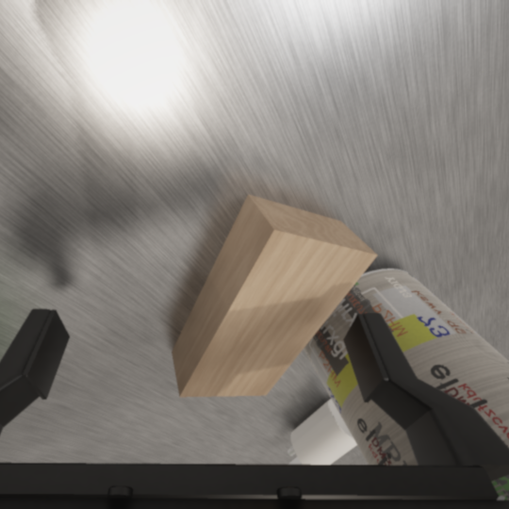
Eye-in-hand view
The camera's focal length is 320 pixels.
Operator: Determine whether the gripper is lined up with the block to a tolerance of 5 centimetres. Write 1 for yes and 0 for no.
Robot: 1
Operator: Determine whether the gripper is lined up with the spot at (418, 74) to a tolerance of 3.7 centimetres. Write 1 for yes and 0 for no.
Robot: 0
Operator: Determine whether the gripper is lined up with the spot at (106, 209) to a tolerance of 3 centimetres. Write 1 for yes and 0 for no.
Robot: 0
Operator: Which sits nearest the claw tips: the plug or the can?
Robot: can
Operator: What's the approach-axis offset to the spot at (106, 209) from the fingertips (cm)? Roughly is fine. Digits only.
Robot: 2
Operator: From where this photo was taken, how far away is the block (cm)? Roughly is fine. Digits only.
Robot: 11
